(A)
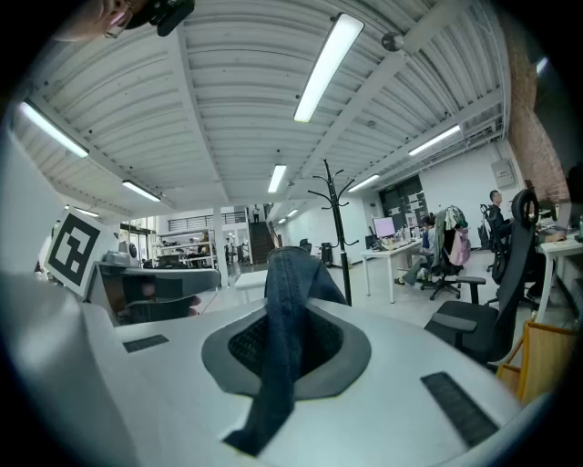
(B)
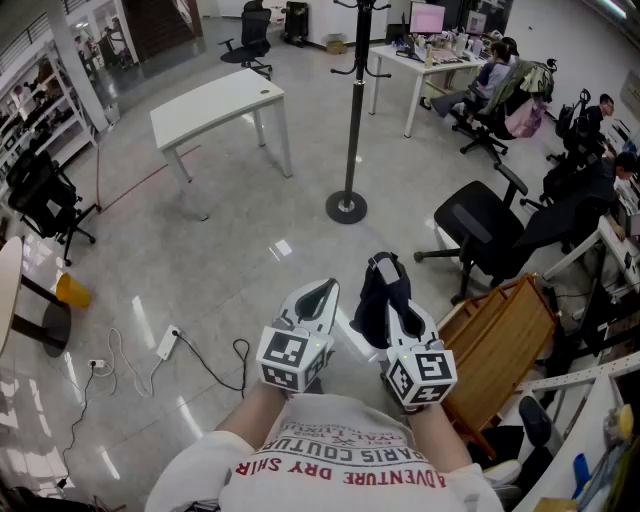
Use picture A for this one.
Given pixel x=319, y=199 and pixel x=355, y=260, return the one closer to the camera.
Pixel x=355, y=260.
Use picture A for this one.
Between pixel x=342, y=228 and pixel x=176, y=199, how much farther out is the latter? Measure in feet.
8.0ft.
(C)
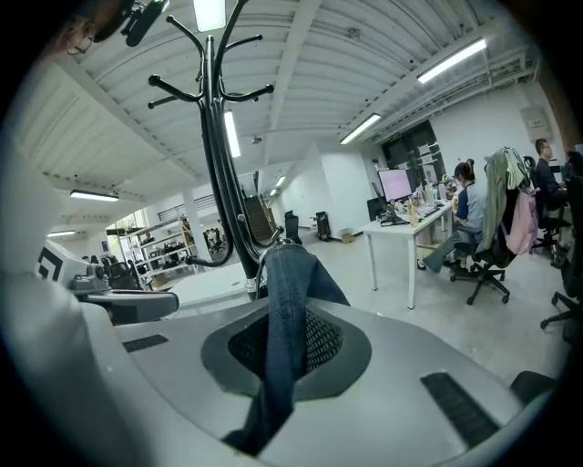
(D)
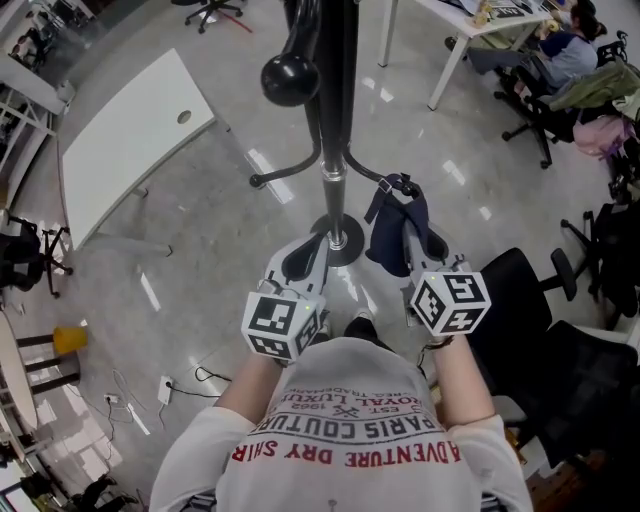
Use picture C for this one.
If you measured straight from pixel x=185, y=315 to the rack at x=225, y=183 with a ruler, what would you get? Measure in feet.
3.2ft.
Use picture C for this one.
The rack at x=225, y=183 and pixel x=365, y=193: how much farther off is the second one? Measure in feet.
10.8ft.
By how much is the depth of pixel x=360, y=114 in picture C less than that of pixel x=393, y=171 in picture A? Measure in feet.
3.6ft.
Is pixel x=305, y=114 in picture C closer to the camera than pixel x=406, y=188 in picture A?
Yes.
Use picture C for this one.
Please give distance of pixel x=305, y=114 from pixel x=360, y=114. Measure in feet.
4.4ft.
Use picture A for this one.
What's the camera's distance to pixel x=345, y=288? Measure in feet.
3.4ft.
